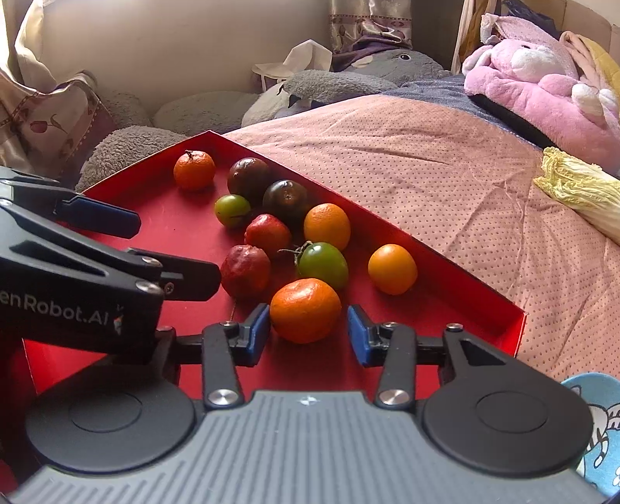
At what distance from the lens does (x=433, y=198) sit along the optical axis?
0.259m

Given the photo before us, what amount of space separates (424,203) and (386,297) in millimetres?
114

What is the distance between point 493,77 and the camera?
1.247ft

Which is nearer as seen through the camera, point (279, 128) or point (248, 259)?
point (248, 259)

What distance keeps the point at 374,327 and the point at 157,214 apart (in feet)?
0.707

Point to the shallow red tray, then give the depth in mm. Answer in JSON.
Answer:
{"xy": [457, 279], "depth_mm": 173}

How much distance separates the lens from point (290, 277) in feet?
0.641

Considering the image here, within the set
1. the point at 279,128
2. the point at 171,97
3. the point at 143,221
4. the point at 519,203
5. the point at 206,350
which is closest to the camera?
the point at 206,350

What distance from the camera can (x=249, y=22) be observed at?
94.2 centimetres

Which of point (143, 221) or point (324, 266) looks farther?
point (143, 221)

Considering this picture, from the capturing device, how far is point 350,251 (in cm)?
21.1

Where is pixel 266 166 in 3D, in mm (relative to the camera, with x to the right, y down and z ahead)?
(-35, -64, 233)

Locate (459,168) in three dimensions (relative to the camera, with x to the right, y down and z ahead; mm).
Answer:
(174, -86, 295)

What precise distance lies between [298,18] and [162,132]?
0.894 meters

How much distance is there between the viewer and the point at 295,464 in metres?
0.038

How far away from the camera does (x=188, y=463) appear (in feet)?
0.116

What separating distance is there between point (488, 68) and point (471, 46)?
27.44 inches

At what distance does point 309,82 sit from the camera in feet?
2.372
